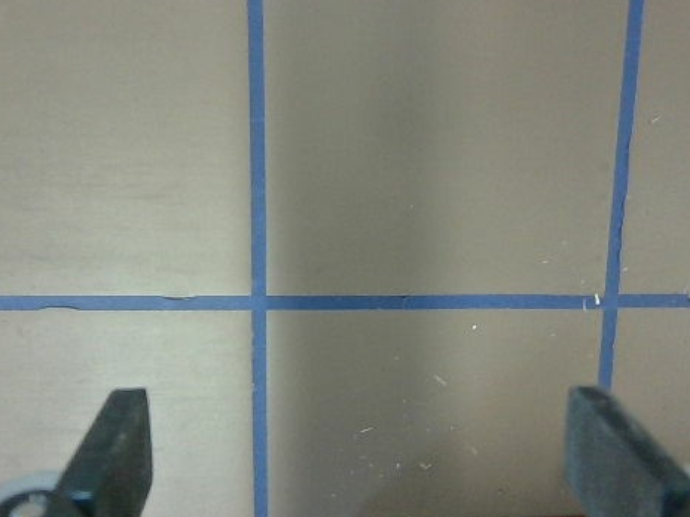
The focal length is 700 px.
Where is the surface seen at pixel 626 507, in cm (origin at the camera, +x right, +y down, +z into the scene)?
(4.6, 4.1, 11.9)

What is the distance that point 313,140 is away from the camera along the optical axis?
1.457ft

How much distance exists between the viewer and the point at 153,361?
18.35 inches

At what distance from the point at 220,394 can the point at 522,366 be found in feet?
0.680

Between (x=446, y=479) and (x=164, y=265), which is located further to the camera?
(x=446, y=479)

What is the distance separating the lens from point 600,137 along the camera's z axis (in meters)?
0.460

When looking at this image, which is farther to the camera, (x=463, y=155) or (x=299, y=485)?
(x=299, y=485)

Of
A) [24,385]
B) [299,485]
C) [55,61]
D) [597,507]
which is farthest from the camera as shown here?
[299,485]

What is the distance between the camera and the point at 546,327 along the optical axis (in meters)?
0.483

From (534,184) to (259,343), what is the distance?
211 millimetres

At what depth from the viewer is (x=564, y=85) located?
0.451 meters

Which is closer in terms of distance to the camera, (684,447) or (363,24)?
(363,24)

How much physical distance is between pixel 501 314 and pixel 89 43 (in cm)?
32.0

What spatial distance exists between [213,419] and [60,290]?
0.135 metres

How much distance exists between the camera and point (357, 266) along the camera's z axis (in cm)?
46.4

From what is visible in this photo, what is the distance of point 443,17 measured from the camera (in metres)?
0.435

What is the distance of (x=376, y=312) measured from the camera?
0.471 m

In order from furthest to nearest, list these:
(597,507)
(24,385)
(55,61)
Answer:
(24,385)
(55,61)
(597,507)

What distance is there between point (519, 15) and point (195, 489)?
38.4cm

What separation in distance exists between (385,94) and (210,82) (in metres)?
0.112

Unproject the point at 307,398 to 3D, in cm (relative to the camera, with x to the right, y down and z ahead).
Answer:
(-2.6, 9.6, 48.0)

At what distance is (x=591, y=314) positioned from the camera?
48.4 centimetres

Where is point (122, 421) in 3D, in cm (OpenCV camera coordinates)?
(-4.1, 3.0, 12.8)
